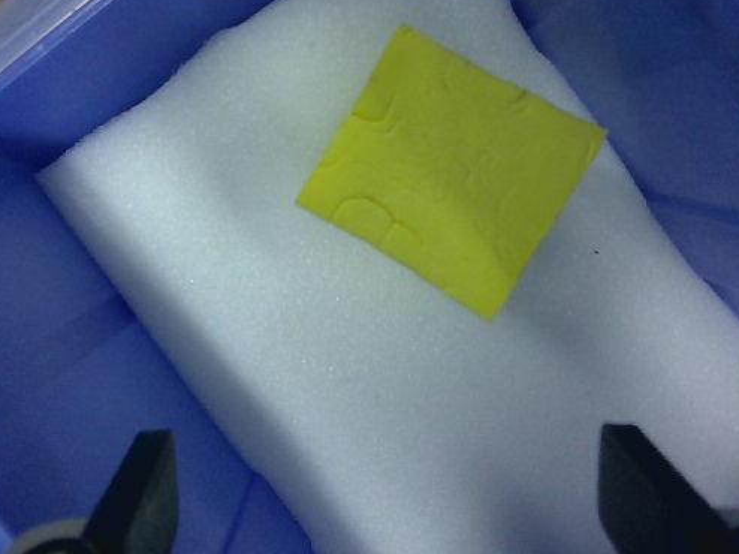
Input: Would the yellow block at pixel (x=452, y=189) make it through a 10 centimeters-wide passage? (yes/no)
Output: Yes
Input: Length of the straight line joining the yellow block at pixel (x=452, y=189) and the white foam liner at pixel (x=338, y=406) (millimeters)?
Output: Just about 107 millimeters.
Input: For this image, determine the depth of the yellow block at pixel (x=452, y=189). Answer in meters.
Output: Estimated at 0.183 meters.
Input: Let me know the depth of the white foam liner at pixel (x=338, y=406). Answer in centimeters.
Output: Roughly 25.0 centimeters from the viewpoint.
